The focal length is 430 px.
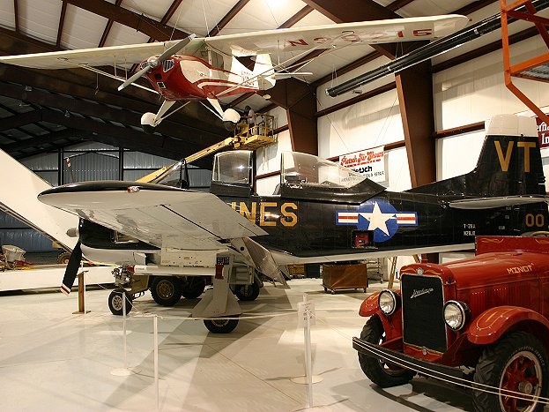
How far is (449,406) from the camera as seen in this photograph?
3.39 m

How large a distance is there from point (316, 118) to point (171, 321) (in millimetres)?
10664

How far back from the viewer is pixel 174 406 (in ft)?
11.7

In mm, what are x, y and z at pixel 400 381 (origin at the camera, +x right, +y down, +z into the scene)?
(1119, 1556, 3837)

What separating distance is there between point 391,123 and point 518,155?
19.0 feet

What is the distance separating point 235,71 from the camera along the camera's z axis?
1055 cm

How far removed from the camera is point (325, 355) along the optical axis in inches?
195

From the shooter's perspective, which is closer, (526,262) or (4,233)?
(526,262)

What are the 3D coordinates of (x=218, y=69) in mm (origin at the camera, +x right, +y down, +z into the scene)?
(-1285, -3167, 10081)

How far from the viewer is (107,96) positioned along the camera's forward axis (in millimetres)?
18110

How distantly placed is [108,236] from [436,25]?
6.52 meters

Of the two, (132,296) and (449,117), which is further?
(449,117)

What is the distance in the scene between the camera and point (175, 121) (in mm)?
21113

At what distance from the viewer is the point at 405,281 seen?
3461 millimetres

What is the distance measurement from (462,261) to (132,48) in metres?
8.32

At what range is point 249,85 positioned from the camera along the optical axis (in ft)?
35.6

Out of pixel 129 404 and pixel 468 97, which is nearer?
pixel 129 404

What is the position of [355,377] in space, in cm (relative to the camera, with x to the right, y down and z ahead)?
(78, 165, 417)

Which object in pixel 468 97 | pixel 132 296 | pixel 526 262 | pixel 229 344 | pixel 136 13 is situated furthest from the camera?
pixel 136 13

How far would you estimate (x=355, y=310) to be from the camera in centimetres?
795

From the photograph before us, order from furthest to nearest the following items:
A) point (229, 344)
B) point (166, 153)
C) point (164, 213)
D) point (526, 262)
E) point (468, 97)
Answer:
1. point (166, 153)
2. point (468, 97)
3. point (229, 344)
4. point (164, 213)
5. point (526, 262)

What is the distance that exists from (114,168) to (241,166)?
26895 millimetres

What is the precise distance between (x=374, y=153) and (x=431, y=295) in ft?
33.2
